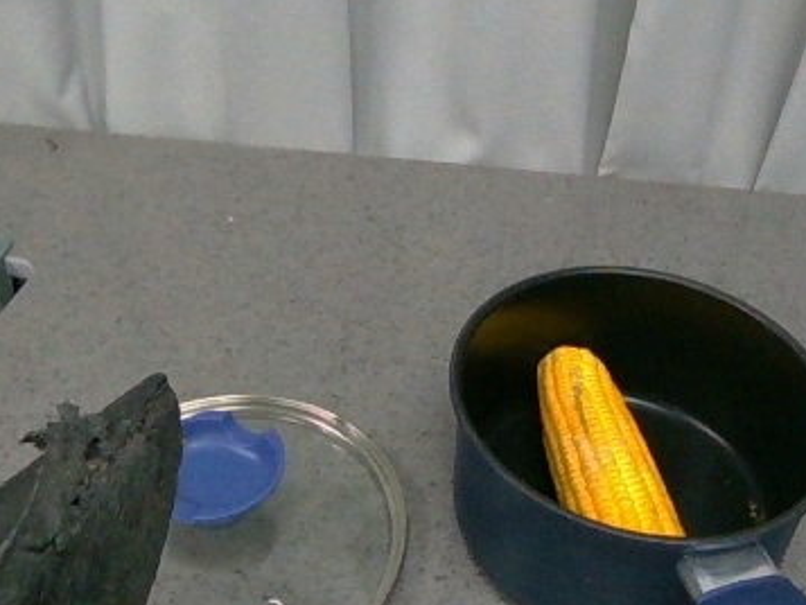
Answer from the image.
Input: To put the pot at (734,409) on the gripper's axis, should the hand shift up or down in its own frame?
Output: Down
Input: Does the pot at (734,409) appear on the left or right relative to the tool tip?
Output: Right
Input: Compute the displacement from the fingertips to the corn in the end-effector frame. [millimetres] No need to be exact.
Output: 47 millimeters to the right, 205 millimeters down and 207 millimeters forward
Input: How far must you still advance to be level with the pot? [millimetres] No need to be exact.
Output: 274 millimeters
